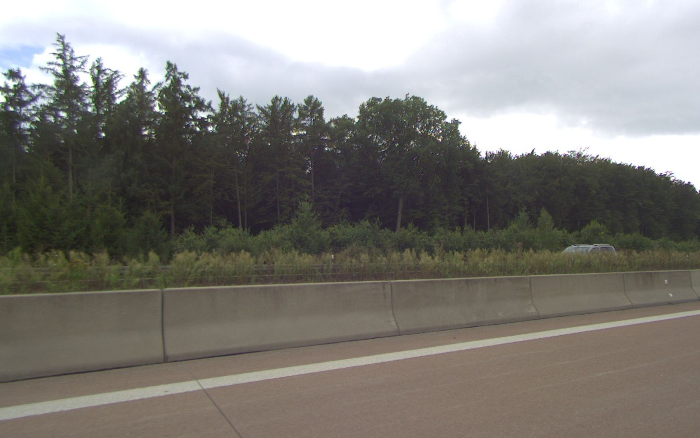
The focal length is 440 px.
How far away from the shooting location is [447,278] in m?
7.84

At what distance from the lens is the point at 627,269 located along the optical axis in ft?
36.5

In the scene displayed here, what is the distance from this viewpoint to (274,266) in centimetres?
773

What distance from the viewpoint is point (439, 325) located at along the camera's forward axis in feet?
24.2

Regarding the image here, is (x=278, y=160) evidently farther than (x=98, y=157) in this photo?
Yes

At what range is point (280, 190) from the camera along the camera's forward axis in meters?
70.7

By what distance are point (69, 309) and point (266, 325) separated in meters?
2.34

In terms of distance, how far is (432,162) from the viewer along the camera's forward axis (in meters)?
76.7

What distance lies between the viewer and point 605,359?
18.6 ft

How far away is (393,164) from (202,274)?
69990mm

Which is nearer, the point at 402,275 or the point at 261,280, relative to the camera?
the point at 261,280

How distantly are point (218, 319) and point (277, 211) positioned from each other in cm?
6693

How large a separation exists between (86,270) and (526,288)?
796 cm

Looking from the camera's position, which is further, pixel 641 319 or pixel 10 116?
pixel 10 116

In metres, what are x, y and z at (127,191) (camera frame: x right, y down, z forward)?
(-29.19, -3.47, 56.96)

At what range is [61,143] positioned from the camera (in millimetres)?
66145

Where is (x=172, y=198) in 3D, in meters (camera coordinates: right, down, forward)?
(-24.34, -2.67, 59.78)

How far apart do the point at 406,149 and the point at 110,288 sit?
236 feet

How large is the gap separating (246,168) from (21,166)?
28652mm

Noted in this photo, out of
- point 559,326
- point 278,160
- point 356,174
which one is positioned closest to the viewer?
point 559,326

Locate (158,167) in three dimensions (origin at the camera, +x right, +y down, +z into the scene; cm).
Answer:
(-2701, -695, 6148)

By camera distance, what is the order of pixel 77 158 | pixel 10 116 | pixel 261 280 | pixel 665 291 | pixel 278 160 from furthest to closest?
pixel 278 160
pixel 77 158
pixel 10 116
pixel 665 291
pixel 261 280

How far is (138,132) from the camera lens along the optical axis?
190 feet
